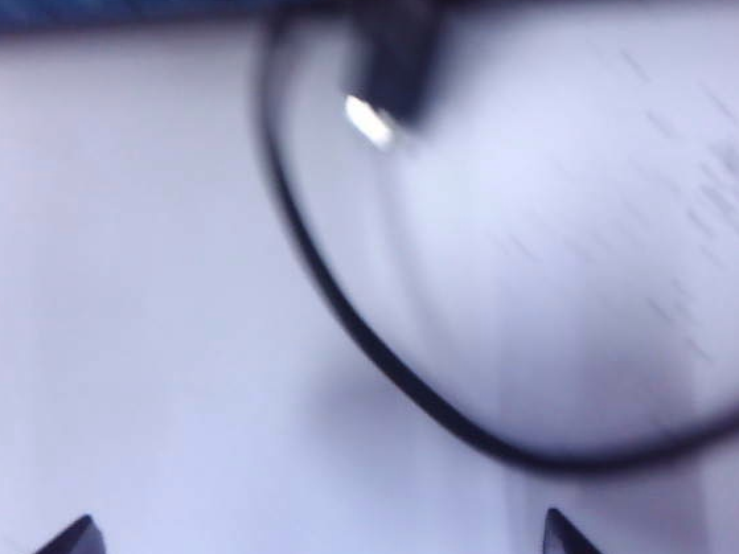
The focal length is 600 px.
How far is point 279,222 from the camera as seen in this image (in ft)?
0.46

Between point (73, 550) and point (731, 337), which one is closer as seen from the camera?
point (73, 550)

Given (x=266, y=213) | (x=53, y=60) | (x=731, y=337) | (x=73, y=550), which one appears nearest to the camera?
(x=73, y=550)

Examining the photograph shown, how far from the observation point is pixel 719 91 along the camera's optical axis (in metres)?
0.11

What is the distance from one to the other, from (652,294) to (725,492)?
3.8 centimetres

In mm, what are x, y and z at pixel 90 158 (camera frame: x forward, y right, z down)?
(157, -71, -30)

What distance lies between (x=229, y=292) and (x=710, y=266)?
101 mm

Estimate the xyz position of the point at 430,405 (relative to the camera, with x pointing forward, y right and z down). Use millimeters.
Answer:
(125, 13, 27)

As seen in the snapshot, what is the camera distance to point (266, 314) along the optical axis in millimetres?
138

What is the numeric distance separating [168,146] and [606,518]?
128 millimetres

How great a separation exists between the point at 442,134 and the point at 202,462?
9.2 cm

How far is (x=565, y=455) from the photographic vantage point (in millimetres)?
116

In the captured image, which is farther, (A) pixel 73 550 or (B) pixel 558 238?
(B) pixel 558 238

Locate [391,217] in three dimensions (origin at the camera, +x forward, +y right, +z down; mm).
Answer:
(131, 5, -13)

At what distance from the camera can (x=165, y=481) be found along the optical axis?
14.1 centimetres

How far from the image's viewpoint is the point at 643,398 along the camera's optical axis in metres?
0.11

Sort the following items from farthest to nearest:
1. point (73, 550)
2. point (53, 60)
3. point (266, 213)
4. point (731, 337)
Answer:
point (53, 60) → point (266, 213) → point (731, 337) → point (73, 550)

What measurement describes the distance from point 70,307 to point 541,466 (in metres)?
0.12

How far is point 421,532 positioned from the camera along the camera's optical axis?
124mm

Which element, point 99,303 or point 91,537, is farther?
point 99,303

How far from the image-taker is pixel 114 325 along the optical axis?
15.0cm

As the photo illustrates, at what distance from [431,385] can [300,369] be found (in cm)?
3.0

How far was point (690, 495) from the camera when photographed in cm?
11.0
